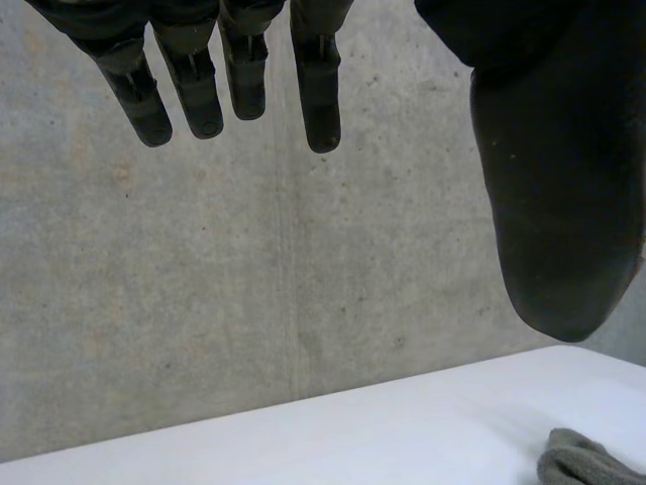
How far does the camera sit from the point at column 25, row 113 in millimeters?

552 mm

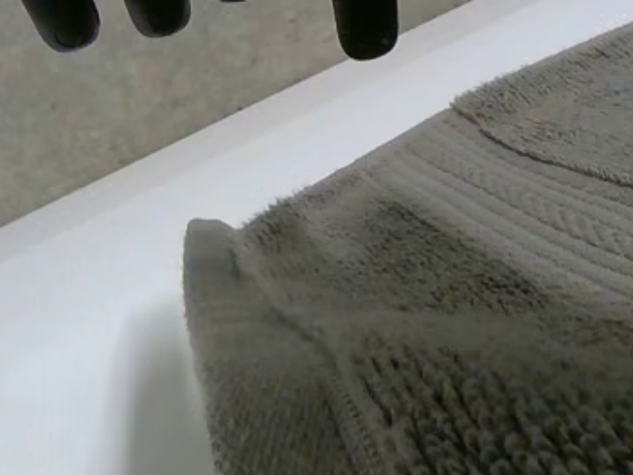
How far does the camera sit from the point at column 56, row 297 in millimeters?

328 mm

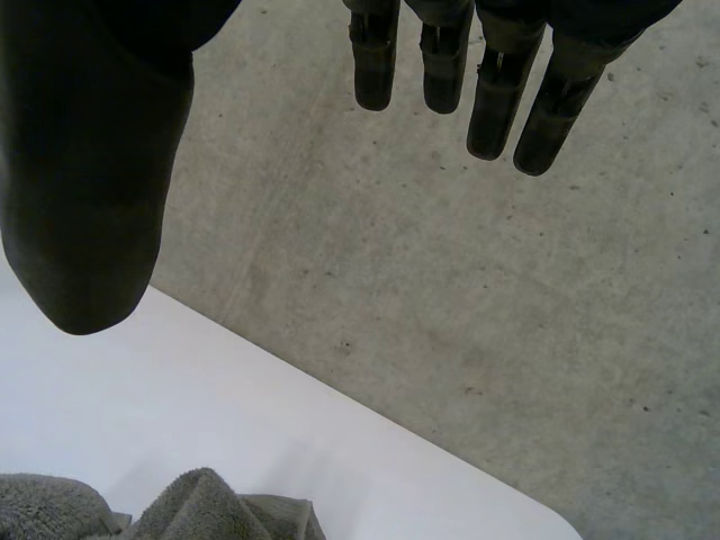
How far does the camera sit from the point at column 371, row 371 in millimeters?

714 mm

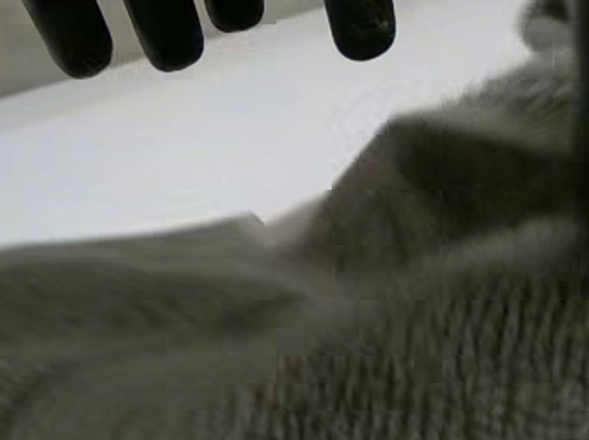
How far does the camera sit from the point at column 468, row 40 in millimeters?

532 mm

